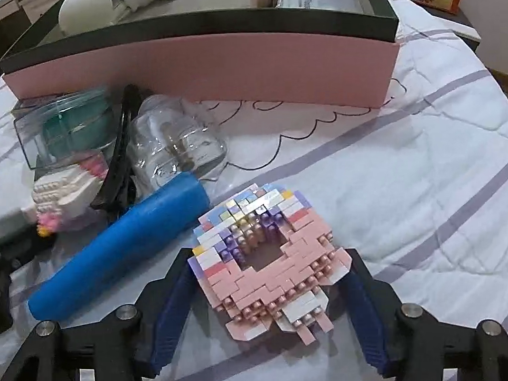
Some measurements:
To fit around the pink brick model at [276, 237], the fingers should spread 4.8 cm.
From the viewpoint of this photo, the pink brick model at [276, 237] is 11.4 cm away.
